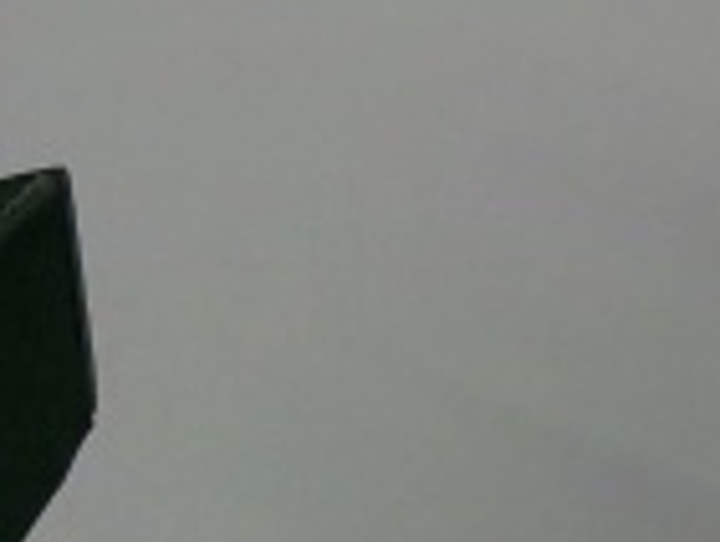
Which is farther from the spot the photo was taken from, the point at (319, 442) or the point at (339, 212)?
the point at (339, 212)
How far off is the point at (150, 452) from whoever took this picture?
22.3 centimetres
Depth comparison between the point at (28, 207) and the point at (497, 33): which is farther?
the point at (497, 33)
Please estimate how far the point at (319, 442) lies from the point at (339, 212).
5.7 centimetres
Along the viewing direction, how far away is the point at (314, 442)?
21.8 centimetres
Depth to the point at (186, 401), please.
22.8 centimetres
